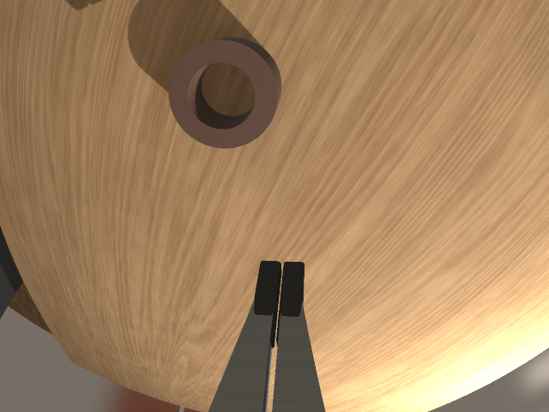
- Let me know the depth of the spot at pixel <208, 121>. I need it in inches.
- 5.3in from the camera.
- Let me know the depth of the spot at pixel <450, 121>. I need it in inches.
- 5.2in from the camera.
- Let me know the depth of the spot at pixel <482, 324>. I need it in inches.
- 10.1in from the camera.
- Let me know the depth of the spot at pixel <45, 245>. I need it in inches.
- 9.5in from the camera.
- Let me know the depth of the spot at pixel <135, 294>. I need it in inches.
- 10.5in from the camera.
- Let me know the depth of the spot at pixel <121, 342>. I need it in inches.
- 14.4in from the camera.
